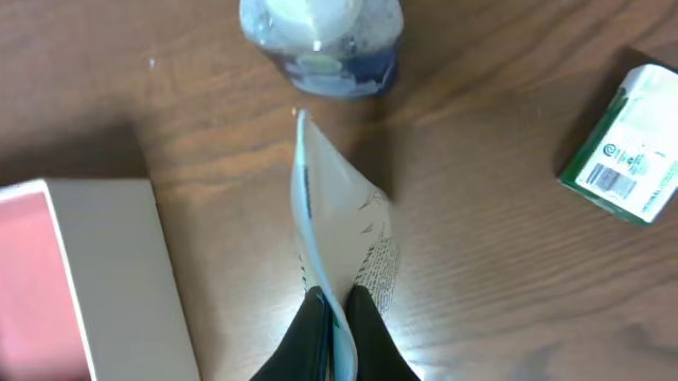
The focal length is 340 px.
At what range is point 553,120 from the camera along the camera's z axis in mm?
243

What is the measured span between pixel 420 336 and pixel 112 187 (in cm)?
24.5

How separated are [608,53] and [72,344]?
0.478 m

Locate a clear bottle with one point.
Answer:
(321,31)

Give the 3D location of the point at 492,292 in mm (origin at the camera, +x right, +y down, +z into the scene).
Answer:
(114, 76, 251)

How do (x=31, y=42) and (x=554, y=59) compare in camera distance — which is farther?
(x=31, y=42)

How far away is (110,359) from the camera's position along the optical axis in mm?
196

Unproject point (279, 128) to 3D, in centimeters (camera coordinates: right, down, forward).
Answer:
(-4.4, -4.7, 26.6)

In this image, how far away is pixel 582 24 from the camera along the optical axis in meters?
0.239

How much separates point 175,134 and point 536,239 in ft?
0.942

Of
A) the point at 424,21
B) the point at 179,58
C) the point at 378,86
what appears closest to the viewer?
the point at 378,86

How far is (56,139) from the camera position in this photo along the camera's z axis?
288mm

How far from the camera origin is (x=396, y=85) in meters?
0.255

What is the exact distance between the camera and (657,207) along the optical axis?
0.210 meters

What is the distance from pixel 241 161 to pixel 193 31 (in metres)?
0.111

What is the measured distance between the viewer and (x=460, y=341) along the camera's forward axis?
25.4 centimetres

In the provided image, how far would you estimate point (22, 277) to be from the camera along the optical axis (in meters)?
0.295

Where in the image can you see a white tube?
(358, 242)

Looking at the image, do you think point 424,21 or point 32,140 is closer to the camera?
point 424,21
